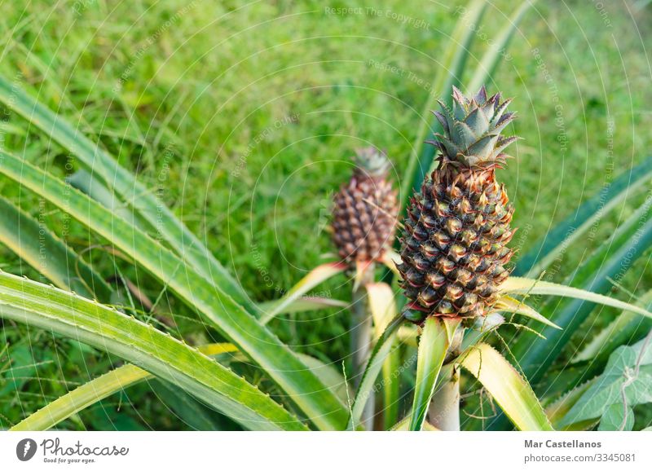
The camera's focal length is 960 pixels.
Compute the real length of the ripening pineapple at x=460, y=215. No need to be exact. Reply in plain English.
0.19m, roughly.
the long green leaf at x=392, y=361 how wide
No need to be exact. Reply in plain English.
Around 0.03m, I'd say.
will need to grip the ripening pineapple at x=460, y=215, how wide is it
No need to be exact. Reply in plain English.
0.09m or so.
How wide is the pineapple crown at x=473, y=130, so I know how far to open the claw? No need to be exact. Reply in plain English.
Around 0.07m across.
